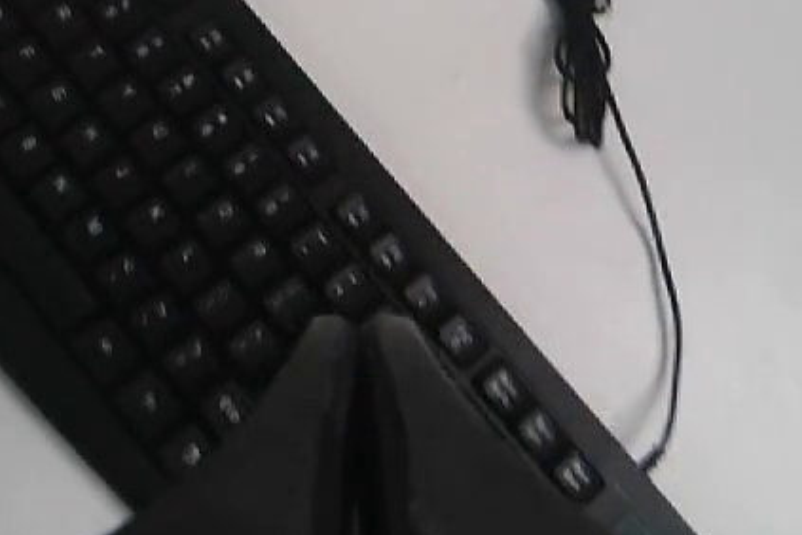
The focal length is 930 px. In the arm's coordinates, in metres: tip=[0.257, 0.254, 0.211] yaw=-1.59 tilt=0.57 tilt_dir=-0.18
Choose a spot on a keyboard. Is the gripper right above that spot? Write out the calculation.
Keyboard: at (127, 190)
Going straight down, the gripper lands at: (274, 390)
Error right in the picture ≈ -0.055 m
Error up in the picture ≈ 0.069 m
Picture right, in the arm's axes = (cos(yaw), sin(yaw)) = (cos(-1.59), sin(-1.59)) = (-0.019, -1.000)
Picture up, in the arm's axes = (-sin(yaw), cos(yaw)) = (1.000, -0.019)
Move = error right * picture right + error up * picture up = -0.055 * (-0.019, -1.000) + 0.069 * (1.000, -0.019) = (0.070, 0.054) m
Target = tip + move = (0.257, 0.254) + (0.070, 0.054) = (0.327, 0.308) m
Distance to move = sqrt(0.070^2 + 0.054^2) = 0.088 m
Lined up (within 0.02 m)? 0.088 >= 0.02, so no
